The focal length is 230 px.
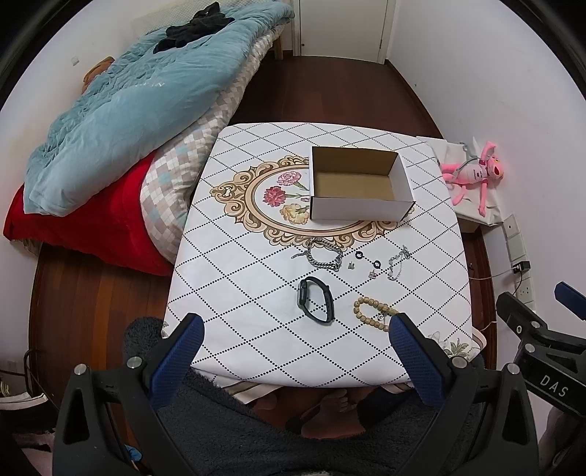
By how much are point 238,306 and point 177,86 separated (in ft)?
1.774

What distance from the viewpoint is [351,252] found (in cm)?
37.3

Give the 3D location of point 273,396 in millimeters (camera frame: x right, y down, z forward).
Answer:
(-74, 490, 631)

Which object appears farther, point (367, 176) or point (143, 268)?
point (143, 268)

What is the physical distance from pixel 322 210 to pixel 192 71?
1.761ft

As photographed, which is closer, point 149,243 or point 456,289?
point 456,289

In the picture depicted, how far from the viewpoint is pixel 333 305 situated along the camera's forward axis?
33.4cm

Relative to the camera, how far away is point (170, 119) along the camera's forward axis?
15.93 inches

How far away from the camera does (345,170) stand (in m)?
0.428

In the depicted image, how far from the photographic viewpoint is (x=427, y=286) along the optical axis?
1.133 ft

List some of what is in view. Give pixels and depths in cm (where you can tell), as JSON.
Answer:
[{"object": "black watch band", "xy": [316, 299]}, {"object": "thin silver chain", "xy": [398, 262]}, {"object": "bed", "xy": [121, 121], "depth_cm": 32.0}, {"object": "table", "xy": [227, 264], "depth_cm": 36.9}, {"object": "wooden bead bracelet", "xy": [374, 315]}, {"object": "silver chain bracelet", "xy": [324, 255]}]

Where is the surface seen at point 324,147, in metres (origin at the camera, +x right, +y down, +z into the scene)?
(0.054, -0.185, 0.378)

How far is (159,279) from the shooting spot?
0.811m

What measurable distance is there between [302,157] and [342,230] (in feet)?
0.631

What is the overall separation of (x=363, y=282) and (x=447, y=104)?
4.206 feet

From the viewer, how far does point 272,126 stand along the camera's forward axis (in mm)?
502

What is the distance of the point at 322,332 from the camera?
0.325m
